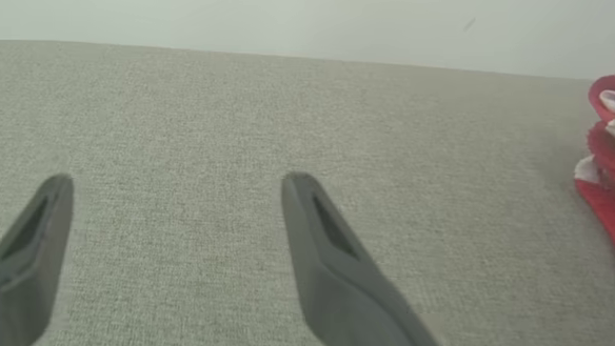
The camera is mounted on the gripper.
How far from the camera would you say the spot at pixel [4, 325] is? No need to be exact. Use a full sentence.

The camera sees the spot at pixel [4, 325] at a depth of 3 inches.

So how far away from us is the spot at pixel [201, 77] in this picture? No need to be exact. Use a full sentence.

By my estimate, the spot at pixel [201, 77] is 16 inches from the camera.

Depth estimate for the spot at pixel [134, 31], please. No need to be exact. Use a full sentence.

In camera coordinates, the spot at pixel [134, 31] has a depth of 24 inches.

Could you figure out which of the spot at pixel [147, 195] and the spot at pixel [449, 17] is farther away? Use a full sentence.

In terms of distance to the camera, between the spot at pixel [147, 195] and the spot at pixel [449, 17] the larger belongs to the spot at pixel [449, 17].

I want the one farther from the camera, the spot at pixel [603, 228] or the spot at pixel [239, 215]. Use a full sentence.

Between the spot at pixel [603, 228] and the spot at pixel [239, 215], the one lying at greater depth is the spot at pixel [603, 228].

